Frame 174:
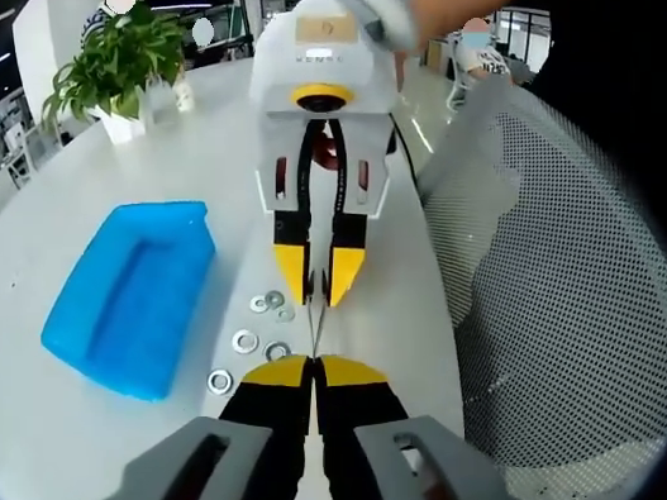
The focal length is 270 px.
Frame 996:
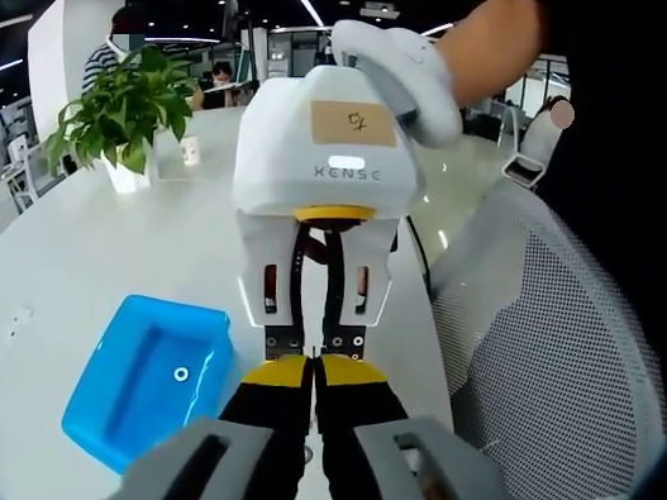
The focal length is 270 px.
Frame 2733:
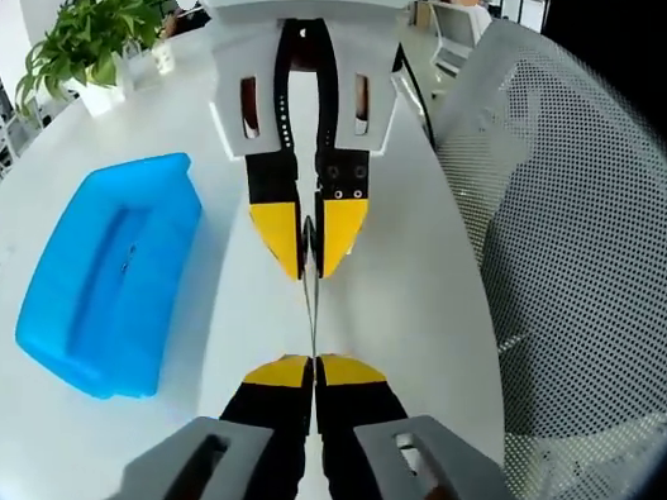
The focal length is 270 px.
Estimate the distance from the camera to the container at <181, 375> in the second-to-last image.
8.2 inches
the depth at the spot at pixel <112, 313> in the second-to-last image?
9.7 inches
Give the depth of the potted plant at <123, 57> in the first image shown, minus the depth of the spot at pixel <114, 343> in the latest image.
8.3 inches
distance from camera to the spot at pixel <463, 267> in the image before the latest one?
11.5 inches
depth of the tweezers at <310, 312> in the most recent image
6.1 inches
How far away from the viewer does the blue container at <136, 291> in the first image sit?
8.0 inches
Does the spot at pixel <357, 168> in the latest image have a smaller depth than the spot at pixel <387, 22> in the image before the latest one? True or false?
true
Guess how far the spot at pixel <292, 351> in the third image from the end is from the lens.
7.1 inches
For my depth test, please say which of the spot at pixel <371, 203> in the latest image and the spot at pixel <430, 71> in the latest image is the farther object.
the spot at pixel <430, 71> in the latest image
